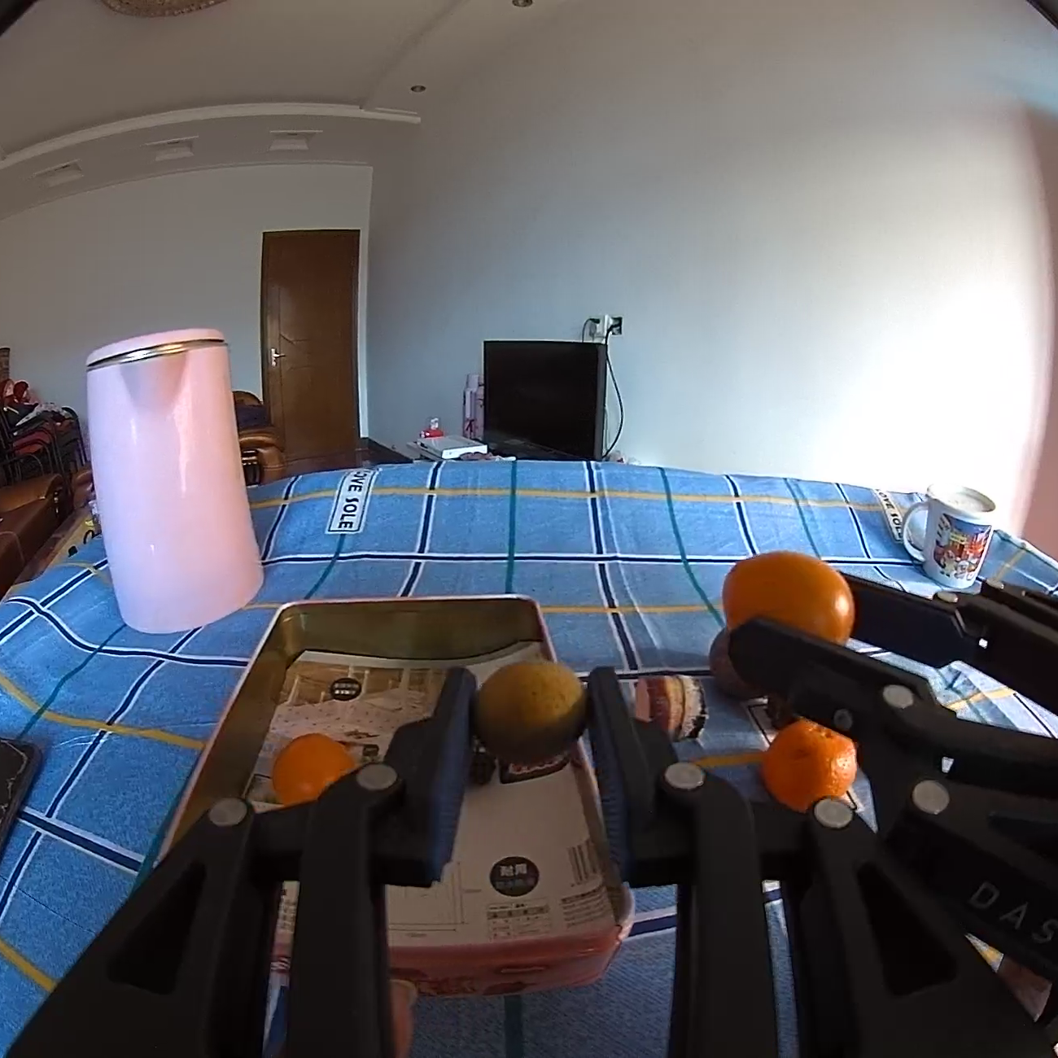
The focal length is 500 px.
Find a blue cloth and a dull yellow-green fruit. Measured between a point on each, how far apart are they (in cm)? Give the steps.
Blue cloth: pixel (623, 556), depth: about 43.4 cm
Dull yellow-green fruit: pixel (528, 714), depth: about 10.3 cm
Difference across the image: about 8.9 cm
Depth difference = 43.4 - 10.3 = 33.1 cm
Straight-line distance = sqrt(difference across the image^2 + depth difference^2) = sqrt(8.9^2 + 33.1^2) = 34.3 cm
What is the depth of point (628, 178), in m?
1.43
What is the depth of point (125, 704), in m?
0.22
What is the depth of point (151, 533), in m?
0.28
